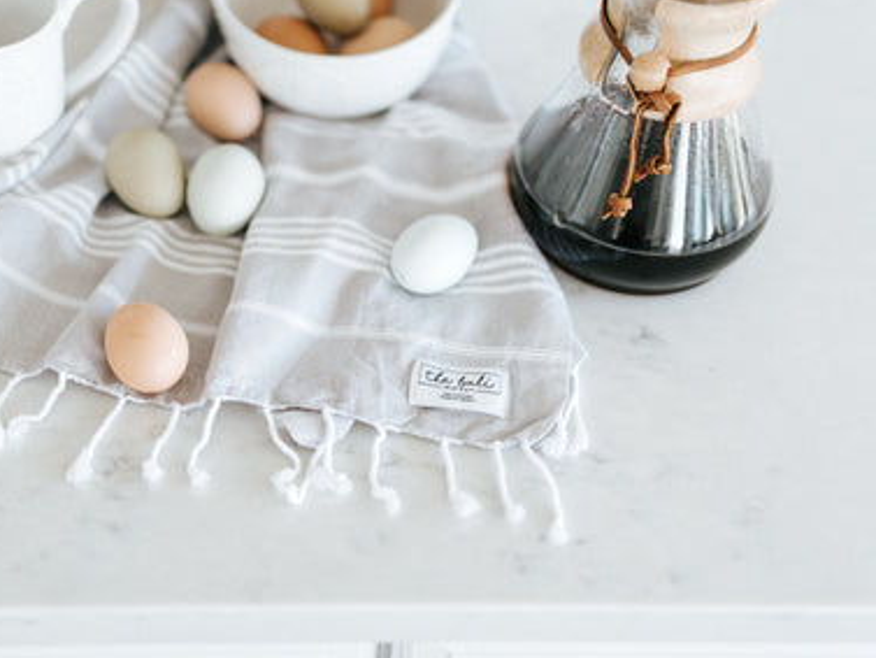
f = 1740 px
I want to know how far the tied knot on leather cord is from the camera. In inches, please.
35.3 inches, roughly.

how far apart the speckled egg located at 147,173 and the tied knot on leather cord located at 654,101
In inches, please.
11.7 inches or so.

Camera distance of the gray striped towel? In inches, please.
Close to 37.9 inches.

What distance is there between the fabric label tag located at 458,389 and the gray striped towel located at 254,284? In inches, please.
roughly 5.0 inches

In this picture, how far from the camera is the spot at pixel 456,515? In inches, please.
35.4 inches, roughly.

